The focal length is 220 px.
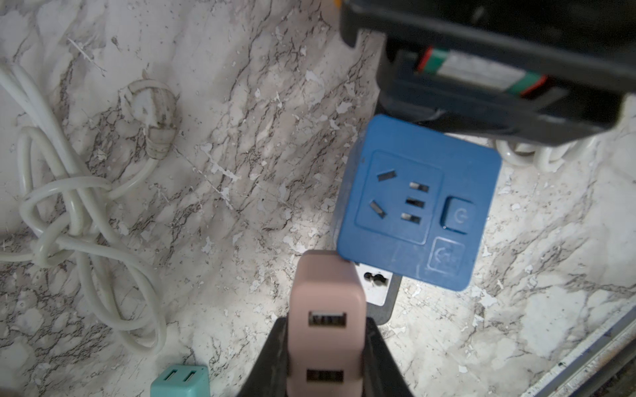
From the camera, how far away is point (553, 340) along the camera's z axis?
7.17 inches

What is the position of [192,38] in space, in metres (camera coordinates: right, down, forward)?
(-0.111, -0.134, 0.193)

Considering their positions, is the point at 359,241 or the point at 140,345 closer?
the point at 359,241

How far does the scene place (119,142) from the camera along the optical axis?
0.666 feet

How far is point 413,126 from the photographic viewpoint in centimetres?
8.5

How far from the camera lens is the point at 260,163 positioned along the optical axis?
19.4 centimetres

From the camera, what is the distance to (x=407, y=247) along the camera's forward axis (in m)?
0.089

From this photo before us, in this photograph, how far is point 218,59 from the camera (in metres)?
0.192

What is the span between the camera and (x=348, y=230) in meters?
0.090

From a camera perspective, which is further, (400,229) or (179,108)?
(179,108)

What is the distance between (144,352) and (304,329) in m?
0.220

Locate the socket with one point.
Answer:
(377,286)

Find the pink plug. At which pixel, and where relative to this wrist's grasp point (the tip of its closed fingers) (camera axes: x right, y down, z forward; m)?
[323,286], offset (0.001, -0.025, -0.022)

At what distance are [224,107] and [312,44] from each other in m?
0.090

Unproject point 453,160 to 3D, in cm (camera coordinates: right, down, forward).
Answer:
(5.2, -1.5, 8.6)

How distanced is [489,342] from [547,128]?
7.49 inches

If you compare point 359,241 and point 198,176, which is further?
point 198,176

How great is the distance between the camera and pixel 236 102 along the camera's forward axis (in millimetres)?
193

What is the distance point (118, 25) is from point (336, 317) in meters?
0.289
